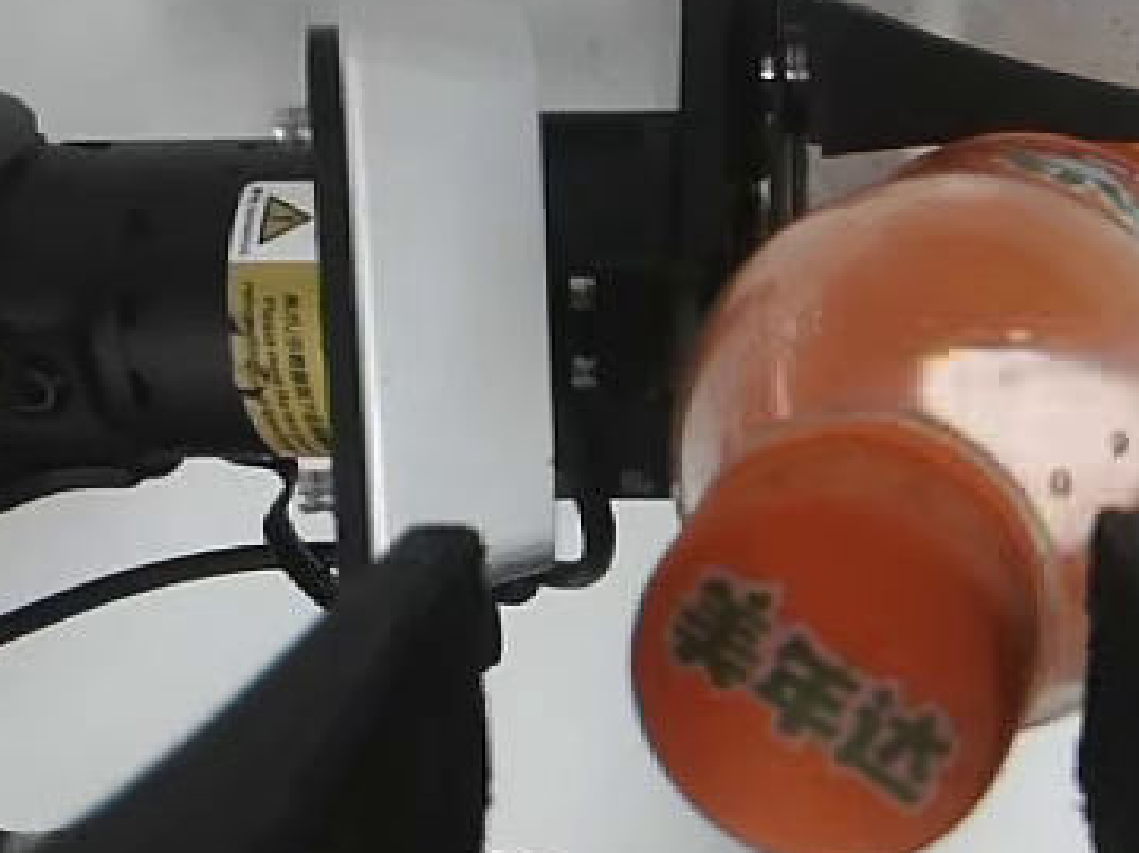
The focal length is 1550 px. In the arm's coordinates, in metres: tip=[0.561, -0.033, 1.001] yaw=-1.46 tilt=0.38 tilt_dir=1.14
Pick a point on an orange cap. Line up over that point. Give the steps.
Orange cap: pixel (836, 632)
Spot straight below the gripper: (789, 627)
Error right in the picture ≈ 0.008 m
Error up in the picture ≈ 0.008 m
Picture right, in the arm's axes = (cos(yaw), sin(yaw)) = (cos(-1.46), sin(-1.46)) = (0.111, -0.994)
Picture up, in the arm's axes = (-sin(yaw), cos(yaw)) = (0.994, 0.111)
Move = error right × picture right + error up × picture up = 0.008 × (0.111, -0.994) + 0.008 × (0.994, 0.111) = (0.009, -0.007) m
Target = tip + move = (0.561, -0.033) + (0.009, -0.007) = (0.570, -0.040) m
Length of the move = √(0.009² + (-0.007)²) = 0.011 m
Lined up already (within 0.02 m)? 0.011 < 0.02, so yes
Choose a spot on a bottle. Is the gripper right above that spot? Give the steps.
Bottle: pixel (981, 353)
Spot straight below the gripper: (789, 627)
Error right in the picture ≈ 0.012 m
Error up in the picture ≈ 0.020 m
Picture right, in the arm's axes = (cos(yaw), sin(yaw)) = (cos(-1.46), sin(-1.46)) = (0.111, -0.994)
Picture up, in the arm's axes = (-sin(yaw), cos(yaw)) = (0.994, 0.111)
Move = error right × picture right + error up × picture up = 0.012 × (0.111, -0.994) + 0.020 × (0.994, 0.111) = (0.021, -0.010) m
Target = tip + move = (0.561, -0.033) + (0.021, -0.010) = (0.582, -0.043) m
Length of the move = √(0.021² + (-0.010)²) = 0.023 m
Lined up (within 0.02 m)? 0.023 ≥ 0.02, so no
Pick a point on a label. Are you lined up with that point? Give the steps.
Label: pixel (271, 258)
Spot straight below the gripper: (789, 627)
Error right in the picture ≈ -0.105 m
Error up in the picture ≈ 0.006 m
Picture right, in the arm's axes = (cos(yaw), sin(yaw)) = (cos(-1.46), sin(-1.46)) = (0.111, -0.994)
Picture up, in the arm's axes = (-sin(yaw), cos(yaw)) = (0.994, 0.111)
Move = error right × picture right + error up × picture up = -0.105 × (0.111, -0.994) + 0.006 × (0.994, 0.111) = (-0.006, 0.105) m
Target = tip + move = (0.561, -0.033) + (-0.006, 0.105) = (0.555, 0.072) m
Length of the move = √((-0.006)² + 0.105²) = 0.105 m
Lined up (within 0.02 m)? 0.105 ≥ 0.02, so no
